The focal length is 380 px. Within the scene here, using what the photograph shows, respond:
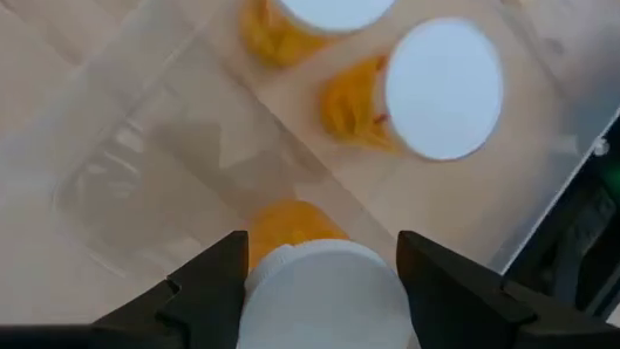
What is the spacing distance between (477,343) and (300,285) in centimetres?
3.8

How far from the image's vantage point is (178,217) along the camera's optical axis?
16.3 centimetres

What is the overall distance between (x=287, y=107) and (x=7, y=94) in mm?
112

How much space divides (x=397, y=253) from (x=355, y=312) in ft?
0.08

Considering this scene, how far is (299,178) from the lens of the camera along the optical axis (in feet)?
0.59

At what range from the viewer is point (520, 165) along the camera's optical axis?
0.732ft

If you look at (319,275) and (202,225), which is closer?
(319,275)

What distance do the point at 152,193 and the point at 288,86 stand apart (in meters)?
0.08

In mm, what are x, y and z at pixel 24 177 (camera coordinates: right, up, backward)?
(-113, -1, -143)

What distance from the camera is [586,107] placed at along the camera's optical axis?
23.5 centimetres

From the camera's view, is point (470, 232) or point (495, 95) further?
point (470, 232)

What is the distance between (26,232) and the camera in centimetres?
14.5

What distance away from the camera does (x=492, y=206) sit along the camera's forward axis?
0.22 m

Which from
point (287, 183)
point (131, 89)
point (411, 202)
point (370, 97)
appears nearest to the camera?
point (370, 97)

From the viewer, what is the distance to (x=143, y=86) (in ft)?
0.51

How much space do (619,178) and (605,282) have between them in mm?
58

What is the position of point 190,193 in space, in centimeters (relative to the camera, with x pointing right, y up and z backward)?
(-5.3, -0.8, -16.4)

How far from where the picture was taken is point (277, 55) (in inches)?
6.22

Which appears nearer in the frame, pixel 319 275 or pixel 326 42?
pixel 319 275

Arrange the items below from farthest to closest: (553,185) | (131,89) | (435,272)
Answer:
1. (553,185)
2. (131,89)
3. (435,272)

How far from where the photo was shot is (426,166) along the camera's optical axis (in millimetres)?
202

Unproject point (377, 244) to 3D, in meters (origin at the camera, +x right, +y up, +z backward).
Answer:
(0.035, -0.036, -0.197)

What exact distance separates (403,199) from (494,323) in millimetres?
135
